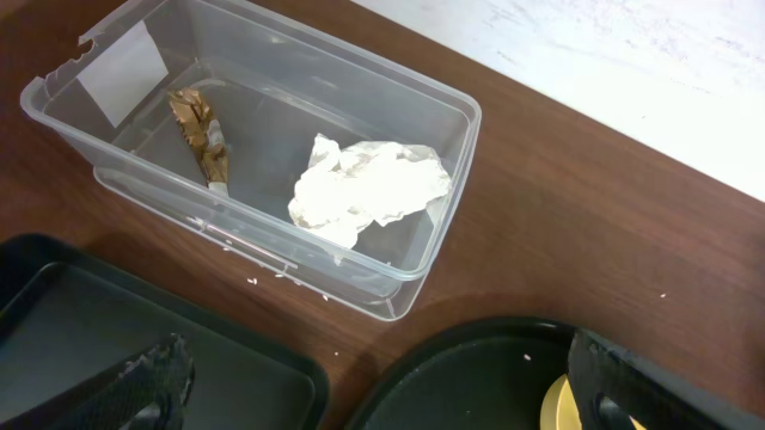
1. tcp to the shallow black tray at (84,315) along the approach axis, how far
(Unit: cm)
Roughly 17.0 cm.
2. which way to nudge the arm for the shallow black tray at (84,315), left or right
Left.
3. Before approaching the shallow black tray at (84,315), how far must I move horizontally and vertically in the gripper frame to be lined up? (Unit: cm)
24.0 cm left and 13.6 cm down.
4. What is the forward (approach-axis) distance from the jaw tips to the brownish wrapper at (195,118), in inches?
Roughly 12.5 in.
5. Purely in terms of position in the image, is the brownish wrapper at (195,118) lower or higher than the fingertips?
Higher.
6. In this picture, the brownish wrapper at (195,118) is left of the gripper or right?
Left.
